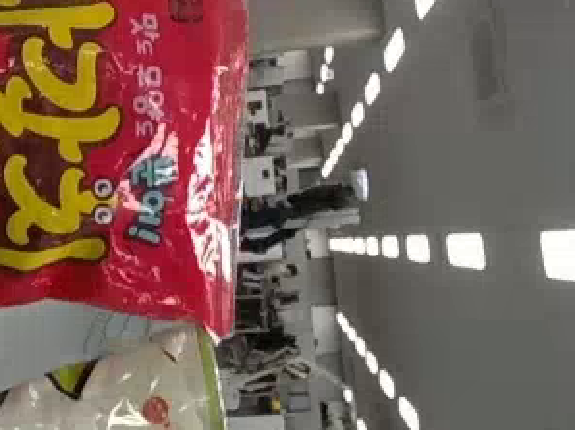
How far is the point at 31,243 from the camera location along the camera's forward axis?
9.69 inches

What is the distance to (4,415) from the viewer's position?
0.263m

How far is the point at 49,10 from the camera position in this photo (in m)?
0.244

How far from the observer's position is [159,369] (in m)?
0.295

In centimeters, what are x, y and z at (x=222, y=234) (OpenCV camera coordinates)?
(-2.5, 0.7, 28.6)

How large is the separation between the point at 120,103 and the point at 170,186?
34mm

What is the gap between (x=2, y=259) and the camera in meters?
0.247

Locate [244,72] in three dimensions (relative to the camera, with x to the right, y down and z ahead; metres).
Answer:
(-0.017, -0.055, 0.288)

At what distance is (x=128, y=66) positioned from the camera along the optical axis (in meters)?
0.254

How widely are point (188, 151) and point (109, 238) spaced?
4.1 cm

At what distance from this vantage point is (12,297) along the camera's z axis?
0.838 ft

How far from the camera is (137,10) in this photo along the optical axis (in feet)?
0.847

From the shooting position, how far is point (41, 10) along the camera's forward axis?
0.243 m

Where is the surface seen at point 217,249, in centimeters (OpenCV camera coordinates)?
(-2.6, 1.3, 28.4)
